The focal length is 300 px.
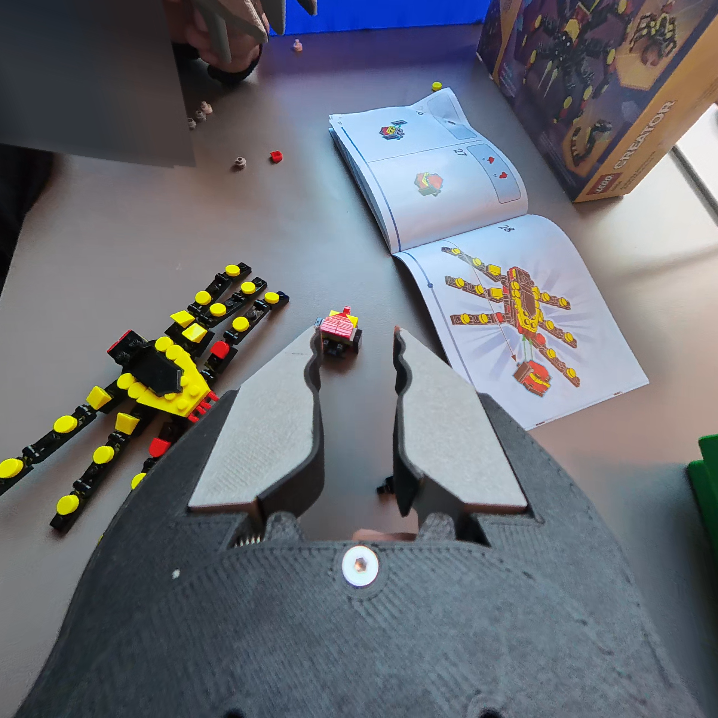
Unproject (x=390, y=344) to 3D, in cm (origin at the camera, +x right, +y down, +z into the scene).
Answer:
(1.8, -0.9, 17.7)

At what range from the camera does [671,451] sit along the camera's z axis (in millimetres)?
155

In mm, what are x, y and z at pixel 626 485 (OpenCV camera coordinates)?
(132, 63, 149)

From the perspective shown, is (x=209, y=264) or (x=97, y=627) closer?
(x=97, y=627)

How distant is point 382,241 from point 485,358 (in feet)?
0.339

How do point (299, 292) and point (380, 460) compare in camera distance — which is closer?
point (380, 460)

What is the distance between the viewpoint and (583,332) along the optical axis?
6.85 inches

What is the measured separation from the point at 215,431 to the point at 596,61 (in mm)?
283

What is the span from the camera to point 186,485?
0.217 ft

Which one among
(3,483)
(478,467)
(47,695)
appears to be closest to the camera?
(47,695)

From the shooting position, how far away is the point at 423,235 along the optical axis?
0.200m

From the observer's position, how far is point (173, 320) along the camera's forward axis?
16.5cm

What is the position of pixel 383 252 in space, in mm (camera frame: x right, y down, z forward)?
(16, -71, 201)

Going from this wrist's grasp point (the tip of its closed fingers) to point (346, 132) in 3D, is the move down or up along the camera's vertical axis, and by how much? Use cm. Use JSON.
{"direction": "up", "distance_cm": 15.7}

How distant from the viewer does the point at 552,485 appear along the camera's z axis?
6.7 centimetres

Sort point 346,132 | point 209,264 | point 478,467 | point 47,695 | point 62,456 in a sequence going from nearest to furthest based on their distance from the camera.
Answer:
point 47,695 → point 478,467 → point 62,456 → point 209,264 → point 346,132

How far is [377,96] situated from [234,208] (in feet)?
0.549

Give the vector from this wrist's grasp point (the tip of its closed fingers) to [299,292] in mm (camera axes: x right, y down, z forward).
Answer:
(-37, -28, 37)

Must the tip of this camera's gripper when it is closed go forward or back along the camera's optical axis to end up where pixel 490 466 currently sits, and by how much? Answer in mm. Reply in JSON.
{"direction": "back", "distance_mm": 81}

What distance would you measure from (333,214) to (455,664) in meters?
0.226

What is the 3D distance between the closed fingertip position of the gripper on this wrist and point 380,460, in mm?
66

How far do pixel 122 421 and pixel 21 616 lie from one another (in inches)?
3.38

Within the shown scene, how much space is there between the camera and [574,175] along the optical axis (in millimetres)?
211

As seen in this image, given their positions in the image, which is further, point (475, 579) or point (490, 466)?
point (490, 466)

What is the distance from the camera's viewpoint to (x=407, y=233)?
7.76 inches

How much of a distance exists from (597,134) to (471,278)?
0.407 feet

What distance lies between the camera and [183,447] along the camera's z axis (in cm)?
7.5
